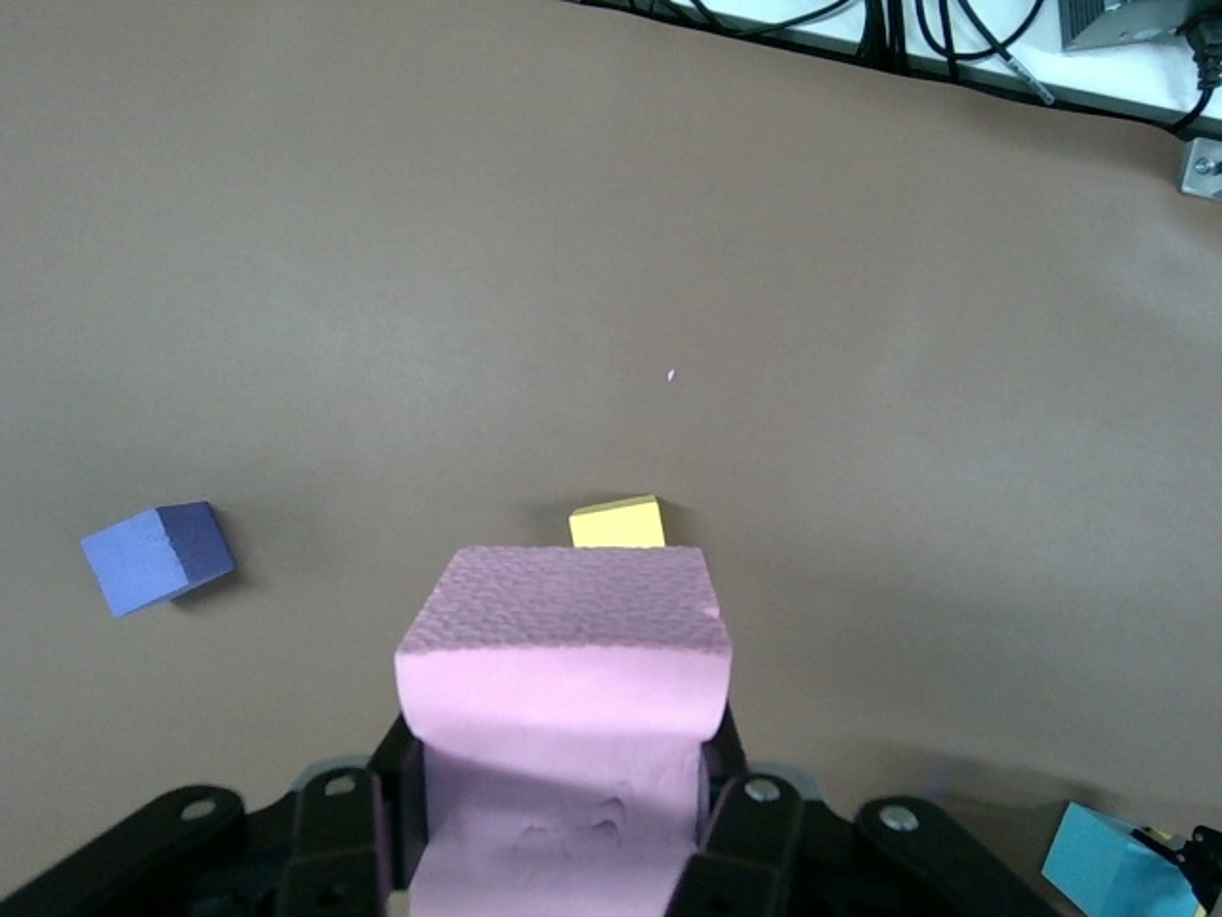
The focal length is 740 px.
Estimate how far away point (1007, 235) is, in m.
0.547
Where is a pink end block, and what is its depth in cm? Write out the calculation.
Position in the image: (562, 673)
Edge pixels: (415, 732), (713, 732)
Apparent size = 713 - 415 = 298 px
Physical size ≈ 5.4 cm
Depth = focal length · physical size / apparent size = 740 · 5.4 / 298 = 13.4 cm
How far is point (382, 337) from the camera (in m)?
0.560
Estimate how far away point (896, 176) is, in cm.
54.8
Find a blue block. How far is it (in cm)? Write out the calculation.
Position in the image: (163, 553)
Edge pixels: (141, 515), (175, 596)
Apparent size = √((175 - 141)² + (596 - 515)²) = 88 px
Physical size ≈ 6.1 cm
Depth = focal length · physical size / apparent size = 740 · 6.1 / 88 = 51.3 cm
